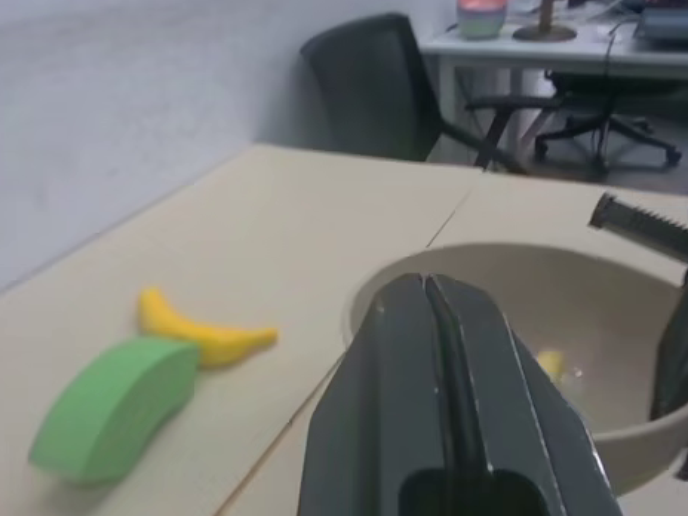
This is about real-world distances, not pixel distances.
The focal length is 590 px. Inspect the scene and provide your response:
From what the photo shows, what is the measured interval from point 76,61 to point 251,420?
0.477 metres

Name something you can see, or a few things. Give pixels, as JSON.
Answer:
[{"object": "bowl", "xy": [562, 285]}]

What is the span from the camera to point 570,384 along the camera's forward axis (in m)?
0.250

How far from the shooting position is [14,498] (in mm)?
366

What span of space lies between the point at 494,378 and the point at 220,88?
0.837 meters

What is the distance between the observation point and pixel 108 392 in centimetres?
35.4

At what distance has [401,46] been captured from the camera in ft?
3.695

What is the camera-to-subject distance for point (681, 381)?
0.176 metres

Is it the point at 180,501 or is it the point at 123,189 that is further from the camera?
the point at 123,189

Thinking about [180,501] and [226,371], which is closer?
[180,501]

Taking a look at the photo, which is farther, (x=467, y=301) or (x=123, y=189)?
(x=123, y=189)

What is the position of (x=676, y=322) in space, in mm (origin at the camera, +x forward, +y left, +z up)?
(192, -114, -22)

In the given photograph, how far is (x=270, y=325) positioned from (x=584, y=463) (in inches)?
17.86

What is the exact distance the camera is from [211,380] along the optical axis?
0.447 meters

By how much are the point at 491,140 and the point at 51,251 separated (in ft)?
2.766

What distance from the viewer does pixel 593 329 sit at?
257mm

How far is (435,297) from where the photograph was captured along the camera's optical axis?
0.262 feet

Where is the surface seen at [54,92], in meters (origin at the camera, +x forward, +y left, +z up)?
(0.647, 0.312, 0.179)
